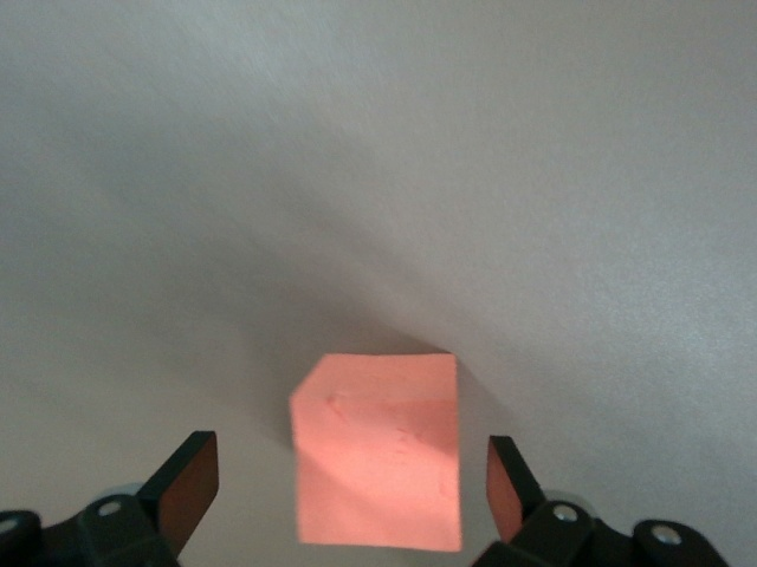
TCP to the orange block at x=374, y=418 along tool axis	0.6 centimetres
